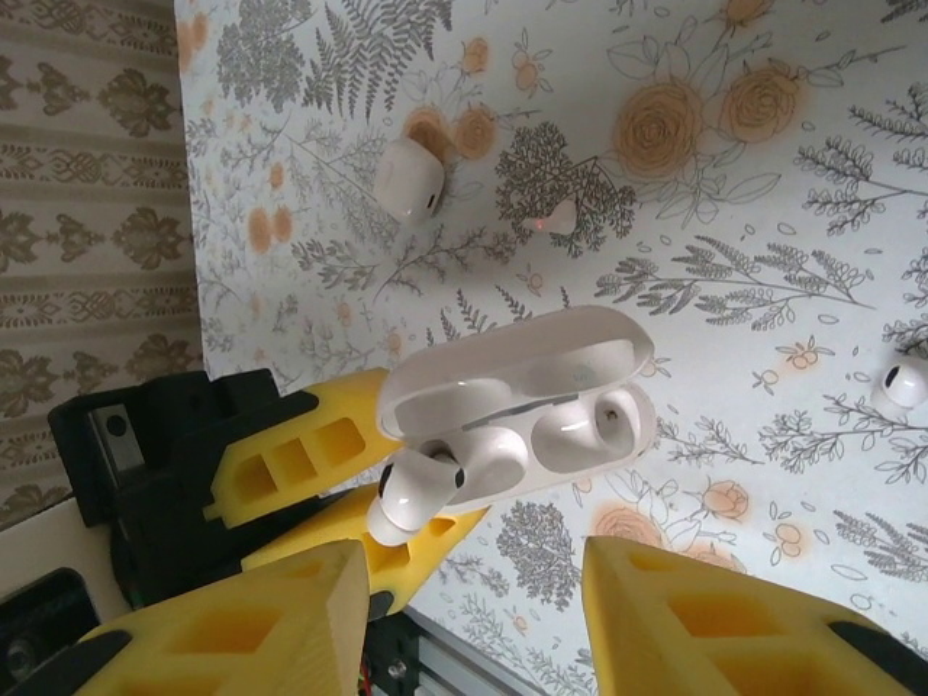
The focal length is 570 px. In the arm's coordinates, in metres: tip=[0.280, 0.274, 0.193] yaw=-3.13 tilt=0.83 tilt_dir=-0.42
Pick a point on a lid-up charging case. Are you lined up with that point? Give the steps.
Lid-up charging case: at (522, 384)
Where the gripper would land if lowered vertically: (791, 393)
Error right in the image ≈ -0.012 m
Error up in the image ≈ 0.024 m
Image right, in the arm's axes = (cos(yaw), sin(yaw)) = (cos(-3.13), sin(-3.13)) = (-1.000, -0.012)
Image up, in the arm's axes = (-sin(yaw), cos(yaw)) = (0.012, -1.000)
Move = error right * image right + error up * image up = -0.012 * (-1.000, -0.012) + 0.024 * (0.012, -1.000) = (0.012, -0.024) m
New position = tip + move = (0.280, 0.274) + (0.012, -0.024) = (0.292, 0.250) m
Length of the move = sqrt(0.012^2 + (-0.024)^2) = 0.027 m
Lined up (within 0.02 m)? 0.027 >= 0.02, so no
